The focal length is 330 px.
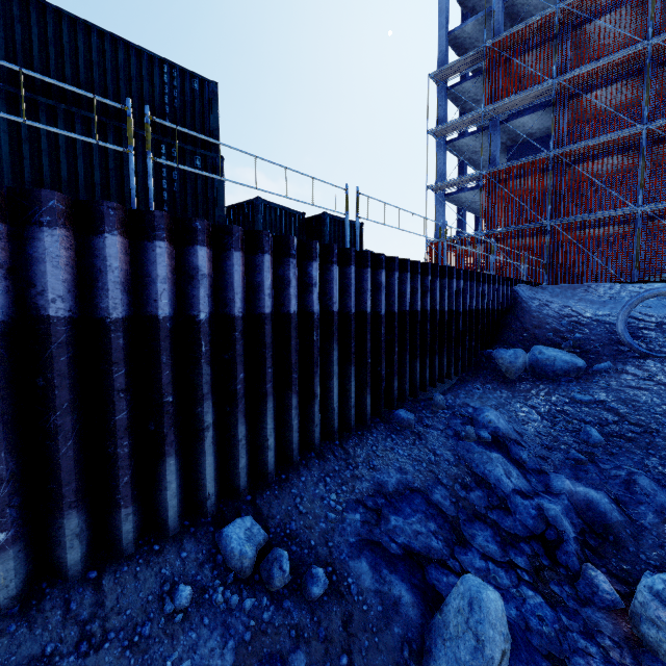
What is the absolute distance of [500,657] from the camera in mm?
3457

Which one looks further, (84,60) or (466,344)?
(466,344)

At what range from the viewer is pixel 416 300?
8.25m

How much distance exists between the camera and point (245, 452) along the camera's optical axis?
16.1 ft

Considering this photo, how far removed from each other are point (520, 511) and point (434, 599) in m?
2.46

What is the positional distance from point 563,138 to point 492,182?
4.08m

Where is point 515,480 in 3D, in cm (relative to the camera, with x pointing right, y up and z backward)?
(346, -279, -630)

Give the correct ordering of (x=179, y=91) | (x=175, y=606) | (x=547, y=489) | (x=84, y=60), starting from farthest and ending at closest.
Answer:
(x=179, y=91) > (x=84, y=60) > (x=547, y=489) > (x=175, y=606)

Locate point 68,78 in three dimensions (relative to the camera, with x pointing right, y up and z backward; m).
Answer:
(-5.73, 5.51, -7.21)

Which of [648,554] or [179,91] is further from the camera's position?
[179,91]

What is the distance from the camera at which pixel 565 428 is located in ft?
26.1

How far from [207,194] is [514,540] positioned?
30.9 ft

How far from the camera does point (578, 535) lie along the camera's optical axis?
18.2 ft

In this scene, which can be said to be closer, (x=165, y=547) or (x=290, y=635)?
(x=290, y=635)

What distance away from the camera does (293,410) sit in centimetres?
555

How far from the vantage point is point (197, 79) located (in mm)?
9078

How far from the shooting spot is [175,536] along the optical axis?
13.8 ft

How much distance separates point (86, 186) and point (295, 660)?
823 cm

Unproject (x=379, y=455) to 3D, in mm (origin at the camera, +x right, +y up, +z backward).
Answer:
(883, -2331, -6348)

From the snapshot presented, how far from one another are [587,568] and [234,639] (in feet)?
16.7

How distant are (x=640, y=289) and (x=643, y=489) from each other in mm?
12918

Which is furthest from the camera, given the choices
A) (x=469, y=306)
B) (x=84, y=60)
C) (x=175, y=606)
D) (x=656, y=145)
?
(x=656, y=145)

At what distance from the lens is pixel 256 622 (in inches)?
149
